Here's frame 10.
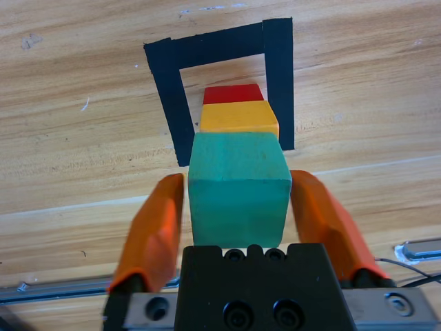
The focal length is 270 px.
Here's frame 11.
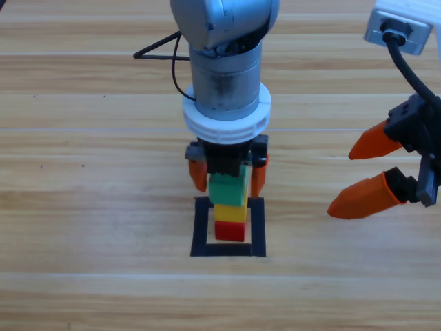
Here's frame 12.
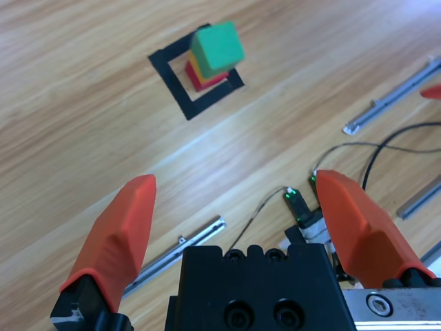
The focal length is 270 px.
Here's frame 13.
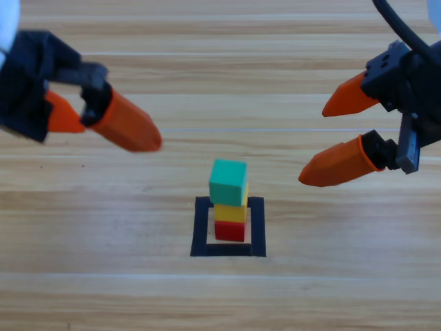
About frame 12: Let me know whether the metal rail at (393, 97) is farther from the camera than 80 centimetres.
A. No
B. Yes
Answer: A
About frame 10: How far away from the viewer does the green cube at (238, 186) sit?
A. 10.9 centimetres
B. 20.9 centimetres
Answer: A
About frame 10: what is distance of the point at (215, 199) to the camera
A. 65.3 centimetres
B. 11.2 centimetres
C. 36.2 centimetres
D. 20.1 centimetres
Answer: B
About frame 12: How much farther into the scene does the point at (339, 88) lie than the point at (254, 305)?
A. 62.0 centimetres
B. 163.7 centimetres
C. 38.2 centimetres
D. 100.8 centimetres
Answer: C
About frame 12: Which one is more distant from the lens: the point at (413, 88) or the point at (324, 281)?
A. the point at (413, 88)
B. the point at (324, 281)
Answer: A
